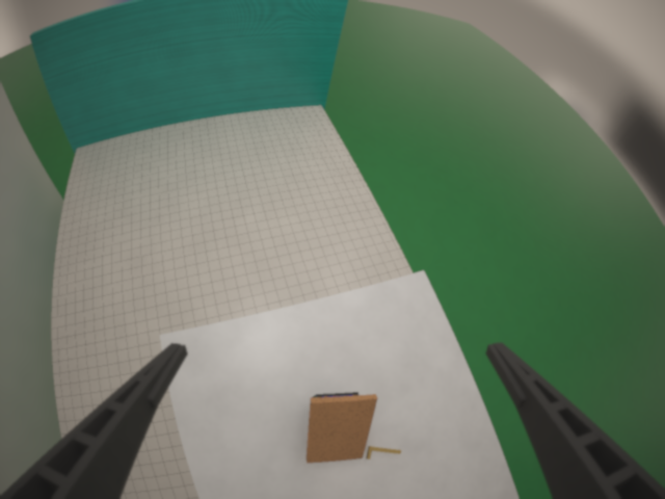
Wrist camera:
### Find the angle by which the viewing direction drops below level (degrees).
~57 degrees

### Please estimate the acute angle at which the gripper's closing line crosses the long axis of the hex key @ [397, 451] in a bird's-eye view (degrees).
~11 degrees

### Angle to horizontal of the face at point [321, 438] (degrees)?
~48 degrees

